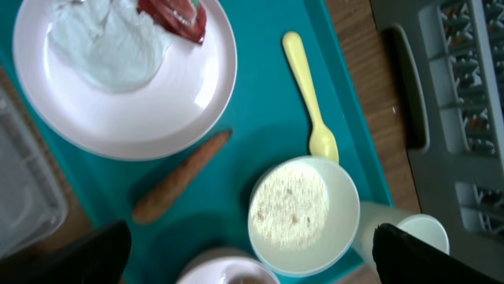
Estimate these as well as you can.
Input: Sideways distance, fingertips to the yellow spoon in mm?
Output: 80 right
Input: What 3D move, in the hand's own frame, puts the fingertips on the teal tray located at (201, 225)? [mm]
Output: 54 left, 130 down and 138 forward
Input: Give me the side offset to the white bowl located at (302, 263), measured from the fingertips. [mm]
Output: 52 right
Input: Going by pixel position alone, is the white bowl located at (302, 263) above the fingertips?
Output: no
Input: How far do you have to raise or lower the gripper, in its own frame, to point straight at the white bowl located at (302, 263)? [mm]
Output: 160 down
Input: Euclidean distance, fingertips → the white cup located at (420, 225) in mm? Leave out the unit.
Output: 225
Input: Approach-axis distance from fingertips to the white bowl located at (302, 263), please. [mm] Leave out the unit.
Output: 114
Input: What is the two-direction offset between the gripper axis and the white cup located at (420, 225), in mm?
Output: 163 right and 106 down
